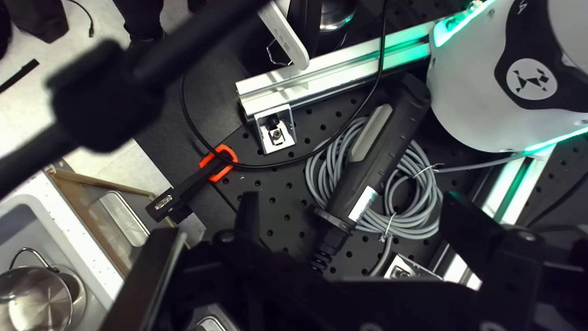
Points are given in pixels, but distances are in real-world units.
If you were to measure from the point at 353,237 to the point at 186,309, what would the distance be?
0.983 ft

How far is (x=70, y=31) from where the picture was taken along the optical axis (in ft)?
4.118

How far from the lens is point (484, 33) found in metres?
0.273

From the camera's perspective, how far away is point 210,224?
38.9 cm

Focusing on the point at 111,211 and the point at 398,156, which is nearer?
the point at 398,156

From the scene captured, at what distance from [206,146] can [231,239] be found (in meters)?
0.279

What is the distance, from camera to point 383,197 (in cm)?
39.9

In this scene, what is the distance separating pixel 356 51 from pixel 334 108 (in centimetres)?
6.9

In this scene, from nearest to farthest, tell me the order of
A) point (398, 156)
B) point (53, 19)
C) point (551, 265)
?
point (551, 265) < point (398, 156) < point (53, 19)

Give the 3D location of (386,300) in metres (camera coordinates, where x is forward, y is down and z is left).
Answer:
(0.087, 0.035, -0.024)

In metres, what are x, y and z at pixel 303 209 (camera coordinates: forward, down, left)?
(0.390, 0.050, -0.011)

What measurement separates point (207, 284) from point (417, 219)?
31.5cm

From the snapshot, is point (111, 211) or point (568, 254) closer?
point (568, 254)

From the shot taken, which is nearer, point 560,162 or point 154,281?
point 154,281

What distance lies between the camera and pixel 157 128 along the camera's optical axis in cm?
40.8

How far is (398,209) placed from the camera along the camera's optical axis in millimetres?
401

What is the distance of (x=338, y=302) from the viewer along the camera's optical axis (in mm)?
75

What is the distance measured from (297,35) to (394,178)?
0.661 ft

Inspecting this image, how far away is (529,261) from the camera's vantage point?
0.095 metres

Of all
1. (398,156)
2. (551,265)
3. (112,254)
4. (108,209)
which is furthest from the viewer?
(108,209)

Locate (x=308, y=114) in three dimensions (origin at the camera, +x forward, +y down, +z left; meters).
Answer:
(0.409, -0.063, -0.017)

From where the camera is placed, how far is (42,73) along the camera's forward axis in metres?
1.214

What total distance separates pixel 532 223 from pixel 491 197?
3.54 inches
